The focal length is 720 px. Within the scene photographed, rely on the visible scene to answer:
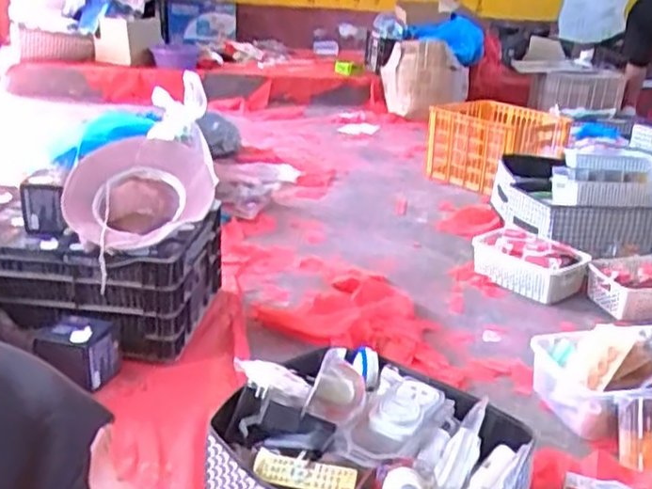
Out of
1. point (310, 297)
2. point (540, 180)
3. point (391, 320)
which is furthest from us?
point (540, 180)

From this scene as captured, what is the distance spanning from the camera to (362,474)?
39.46 inches

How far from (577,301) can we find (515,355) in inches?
13.72

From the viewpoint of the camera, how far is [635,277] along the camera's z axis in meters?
1.876

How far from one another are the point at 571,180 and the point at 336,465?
150.5 centimetres

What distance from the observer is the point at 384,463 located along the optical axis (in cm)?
96.9

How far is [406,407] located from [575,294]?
3.262 feet

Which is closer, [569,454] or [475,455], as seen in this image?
[475,455]

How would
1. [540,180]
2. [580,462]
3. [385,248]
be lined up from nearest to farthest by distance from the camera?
1. [580,462]
2. [540,180]
3. [385,248]

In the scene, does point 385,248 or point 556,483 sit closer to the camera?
point 556,483

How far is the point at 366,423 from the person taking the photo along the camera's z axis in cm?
106.8

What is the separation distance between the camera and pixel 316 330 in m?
1.681

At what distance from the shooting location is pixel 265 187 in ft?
9.525

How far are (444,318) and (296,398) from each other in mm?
908

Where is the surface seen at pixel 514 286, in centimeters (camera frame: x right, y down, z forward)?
(53.3, 11.9, 202.1)

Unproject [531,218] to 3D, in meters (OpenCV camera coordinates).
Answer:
(0.694, -0.088, 2.412)

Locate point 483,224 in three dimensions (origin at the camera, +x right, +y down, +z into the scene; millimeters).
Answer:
(559, -72, 2547)

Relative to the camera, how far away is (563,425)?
1399 millimetres

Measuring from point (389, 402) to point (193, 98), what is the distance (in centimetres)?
100.6

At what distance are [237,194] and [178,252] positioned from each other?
1.117 metres

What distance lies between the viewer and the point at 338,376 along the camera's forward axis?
1055mm

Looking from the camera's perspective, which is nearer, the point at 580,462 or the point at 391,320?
the point at 580,462

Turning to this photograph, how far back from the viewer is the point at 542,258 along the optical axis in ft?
6.342
